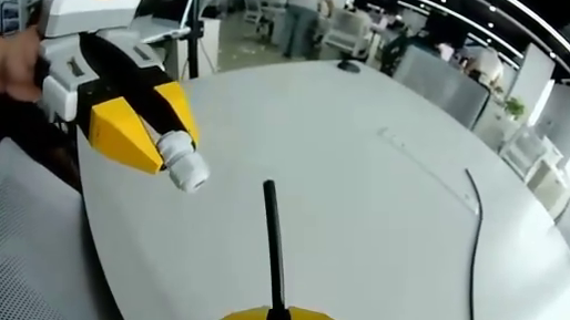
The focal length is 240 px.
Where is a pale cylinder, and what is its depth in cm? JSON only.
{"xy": [182, 162], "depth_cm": 11.2}
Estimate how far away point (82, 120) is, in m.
0.093
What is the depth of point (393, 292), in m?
0.243
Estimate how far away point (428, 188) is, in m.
0.389
